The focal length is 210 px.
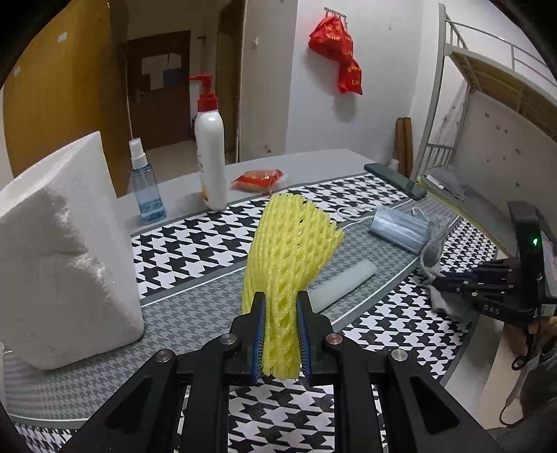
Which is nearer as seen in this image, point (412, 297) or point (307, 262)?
point (307, 262)

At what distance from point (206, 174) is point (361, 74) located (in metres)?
1.53

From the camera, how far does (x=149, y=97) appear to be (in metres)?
2.33

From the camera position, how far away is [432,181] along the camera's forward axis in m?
1.21

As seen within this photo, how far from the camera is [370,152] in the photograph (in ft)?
5.94

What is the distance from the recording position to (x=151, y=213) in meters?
0.28

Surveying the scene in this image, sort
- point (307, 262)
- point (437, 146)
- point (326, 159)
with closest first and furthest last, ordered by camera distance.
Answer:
1. point (307, 262)
2. point (326, 159)
3. point (437, 146)

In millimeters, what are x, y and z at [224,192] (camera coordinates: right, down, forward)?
(-81, -73, 300)

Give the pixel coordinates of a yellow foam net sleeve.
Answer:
[290, 254]

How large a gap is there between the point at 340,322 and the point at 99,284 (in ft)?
0.67

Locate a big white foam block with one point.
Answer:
[62, 244]

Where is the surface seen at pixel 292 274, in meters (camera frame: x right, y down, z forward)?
(0.007, 0.018, 0.117)

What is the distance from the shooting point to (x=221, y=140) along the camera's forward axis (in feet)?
0.82

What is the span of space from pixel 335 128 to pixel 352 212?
4.617ft

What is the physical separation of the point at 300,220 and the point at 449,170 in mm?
1998

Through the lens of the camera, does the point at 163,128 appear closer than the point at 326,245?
No

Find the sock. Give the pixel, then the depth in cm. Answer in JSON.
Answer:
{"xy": [434, 251], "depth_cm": 23.6}

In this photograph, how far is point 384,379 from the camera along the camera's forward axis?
2.39 inches

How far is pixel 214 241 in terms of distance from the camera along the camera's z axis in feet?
0.87

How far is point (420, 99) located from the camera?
5.118ft
